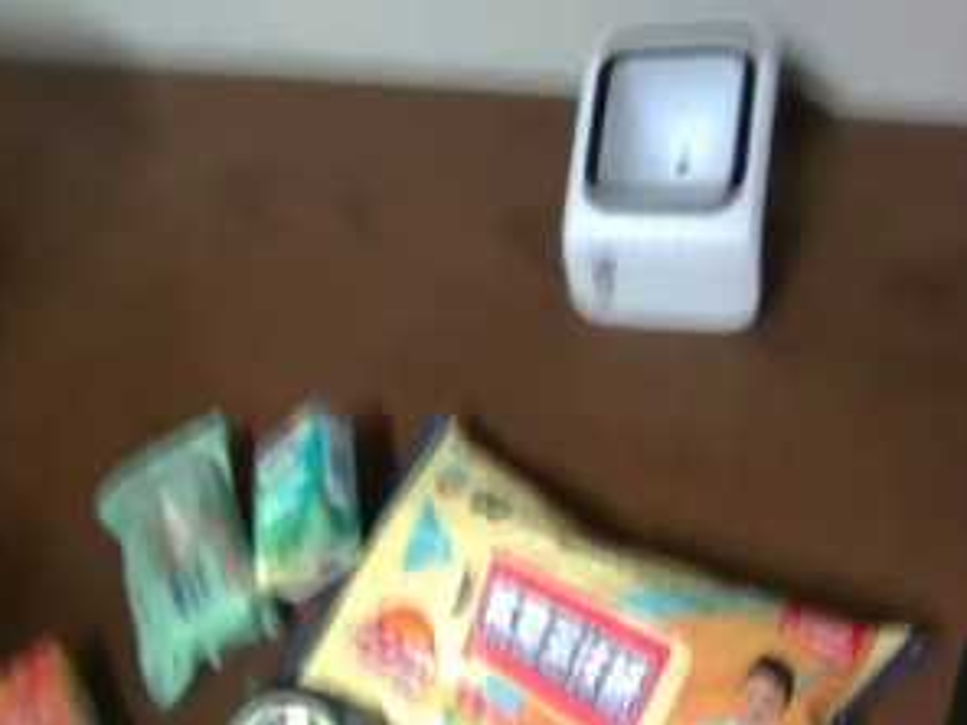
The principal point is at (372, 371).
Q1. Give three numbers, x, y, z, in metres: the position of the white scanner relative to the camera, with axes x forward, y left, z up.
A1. (0.485, -0.143, 0.133)

